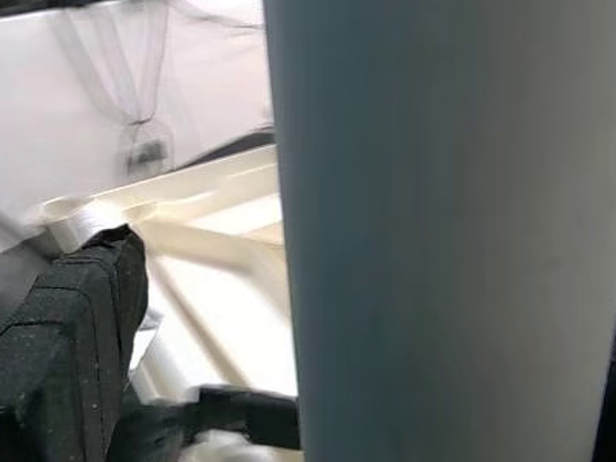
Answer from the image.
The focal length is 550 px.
Prompt: Check whether the distance from the camera to the leg near (466, 183) exceeds 25 millimetres. Write 1 for yes and 0 for no.
Response: 1

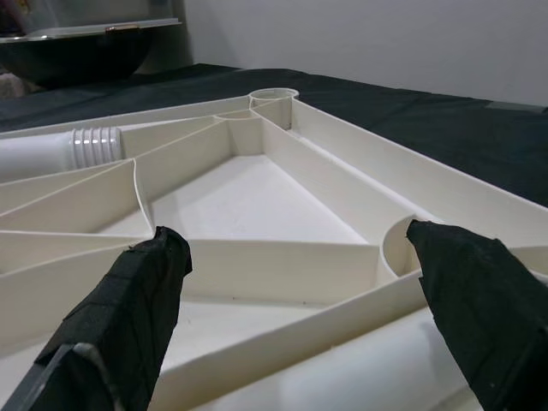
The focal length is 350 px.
Prompt: Check whether the distance from the camera to pixel (21, 139) exceeds 470 millimetres. Write 1 for yes and 0 for no.
Response: 0

